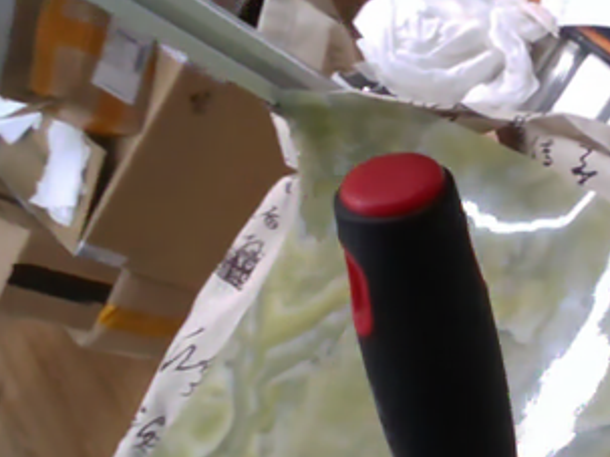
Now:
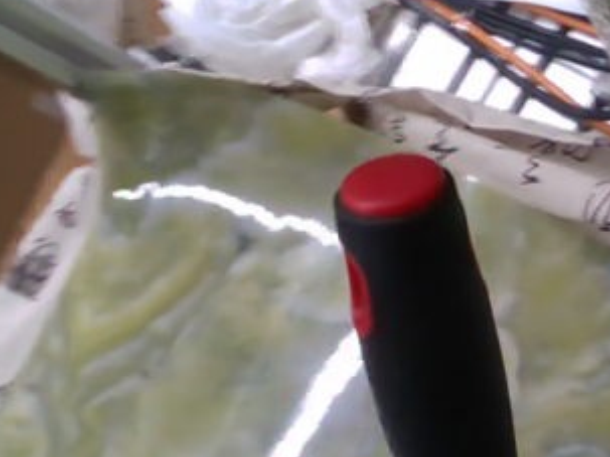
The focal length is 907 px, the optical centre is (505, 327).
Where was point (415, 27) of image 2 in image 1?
[578, 58]
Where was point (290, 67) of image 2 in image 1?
[460, 93]
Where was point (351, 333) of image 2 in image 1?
hidden
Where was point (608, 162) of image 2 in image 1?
out of view
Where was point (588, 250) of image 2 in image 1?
out of view
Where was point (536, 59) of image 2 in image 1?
out of view
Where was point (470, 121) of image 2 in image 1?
out of view
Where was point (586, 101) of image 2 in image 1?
out of view
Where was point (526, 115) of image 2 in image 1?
out of view
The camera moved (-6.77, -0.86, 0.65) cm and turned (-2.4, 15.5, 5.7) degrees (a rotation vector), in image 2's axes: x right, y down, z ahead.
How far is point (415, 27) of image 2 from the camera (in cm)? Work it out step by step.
Same point in image 1: (578, 58)
Lens distortion: small
With the camera's turn undone = (578, 58) rotated by (2.4, -15.5, -5.7) degrees = (300, 17)
Shift in x = 300 - 415 = -115 px
Pixels from centre = 300 - 505 = -205 px
Depth = (focal length × move right - pixels from centre × move ahead) / shift = (907 × (-6.77) - (-205) × 0.65) / (-115) = (-6140.39 - (-133.25)) / (-115) = -6007.14 / (-115) = 52.2 cm
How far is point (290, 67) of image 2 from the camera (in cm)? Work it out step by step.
Same point in image 1: (460, 93)
Lens distortion: small
With the camera's turn undone = (460, 93) rotated by (2.4, -15.5, -5.7) degrees = (175, 56)
Shift in x = 175 - 290 = -115 px
Pixels from centre = 175 - 505 = -330 px
Depth = (focal length × move right - pixels from centre × move ahead) / shift = (907 × (-6.77) - (-330) × 0.65) / (-115) = (-6140.39 - (-214.5)) / (-115) = -5925.89 / (-115) = 51.5 cm
